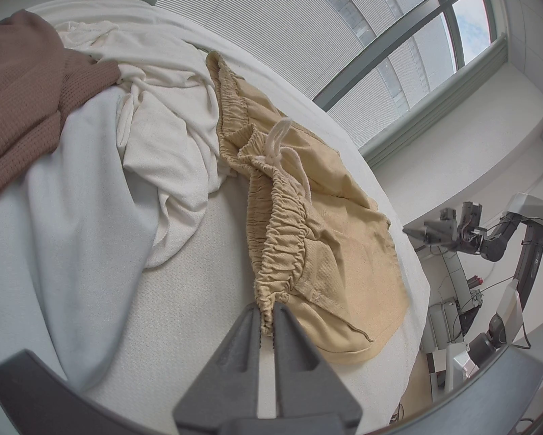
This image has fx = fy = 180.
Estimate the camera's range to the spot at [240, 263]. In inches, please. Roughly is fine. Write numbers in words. Five inches
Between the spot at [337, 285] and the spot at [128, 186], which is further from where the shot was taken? The spot at [337, 285]
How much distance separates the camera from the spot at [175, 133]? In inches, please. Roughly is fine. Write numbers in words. Four inches
